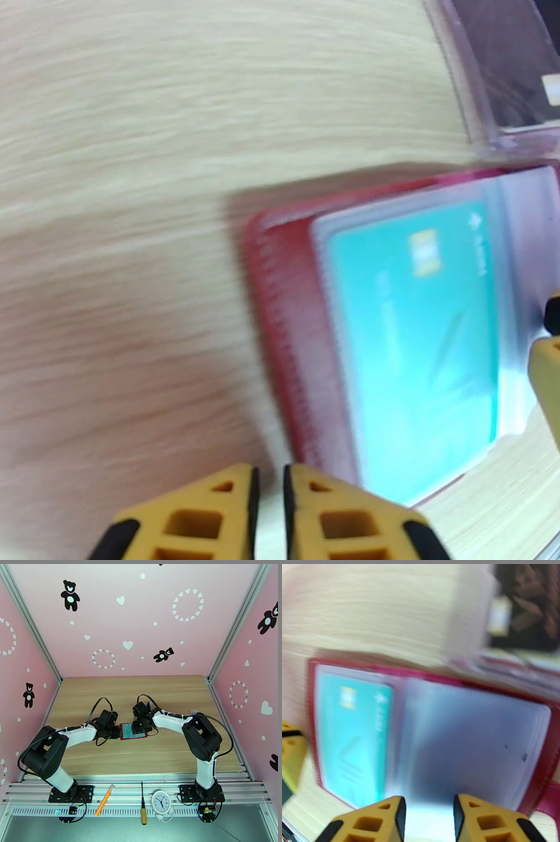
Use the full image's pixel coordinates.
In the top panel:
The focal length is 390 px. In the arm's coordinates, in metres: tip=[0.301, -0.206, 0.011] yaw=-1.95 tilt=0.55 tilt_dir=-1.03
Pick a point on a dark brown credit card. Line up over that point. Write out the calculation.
Dark brown credit card: at (547, 65)
Spot straight below the gripper: (266, 468)
Offset right in the picture ≈ 0.084 m
Offset up in the picture ≈ 0.122 m
Picture right, in the arm's axes = (cos(yaw), sin(yaw)) = (cos(-1.95), sin(-1.95)) = (-0.370, -0.929)
Picture up, in the arm's axes = (-sin(yaw), cos(yaw)) = (0.929, -0.370)
Move = offset right × picture right + offset up × picture up = 0.084 × (-0.370, -0.929) + 0.122 × (0.929, -0.370) = (0.082, -0.123) m
New position = tip + move = (0.301, -0.206) + (0.082, -0.123) = (0.383, -0.329) m
Distance to move = √(0.082² + (-0.123)²) = 0.148 m
Already lined up (within 0.02 m)? 0.148 ≥ 0.02, so no
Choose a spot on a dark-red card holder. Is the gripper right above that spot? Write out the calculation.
Dark-red card holder: at (290, 351)
Spot straight below the gripper: (266, 468)
Offset right in the picture ≈ 0.004 m
Offset up in the picture ≈ 0.033 m
Picture right, in the arm's axes = (cos(yaw), sin(yaw)) = (cos(-1.95), sin(-1.95)) = (-0.370, -0.929)
Picture up, in the arm's axes = (-sin(yaw), cos(yaw)) = (0.929, -0.370)
Move = offset right × picture right + offset up × picture up = 0.004 × (-0.370, -0.929) + 0.033 × (0.929, -0.370) = (0.029, -0.016) m
New position = tip + move = (0.301, -0.206) + (0.029, -0.016) = (0.330, -0.222) m
Distance to move = √(0.029² + (-0.016)²) = 0.033 m
Lined up (within 0.02 m)? 0.033 ≥ 0.02, so no
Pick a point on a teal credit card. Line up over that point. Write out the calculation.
Teal credit card: at (415, 340)
Spot straight below the gripper: (266, 468)
Offset right in the picture ≈ 0.039 m
Offset up in the picture ≈ 0.034 m
Picture right, in the arm's axes = (cos(yaw), sin(yaw)) = (cos(-1.95), sin(-1.95)) = (-0.370, -0.929)
Picture up, in the arm's axes = (-sin(yaw), cos(yaw)) = (0.929, -0.370)
Move = offset right × picture right + offset up × picture up = 0.039 × (-0.370, -0.929) + 0.034 × (0.929, -0.370) = (0.017, -0.049) m
New position = tip + move = (0.301, -0.206) + (0.017, -0.049) = (0.318, -0.255) m
Distance to move = √(0.017² + (-0.049)²) = 0.052 m
Already lined up (within 0.02 m)? 0.052 ≥ 0.02, so no
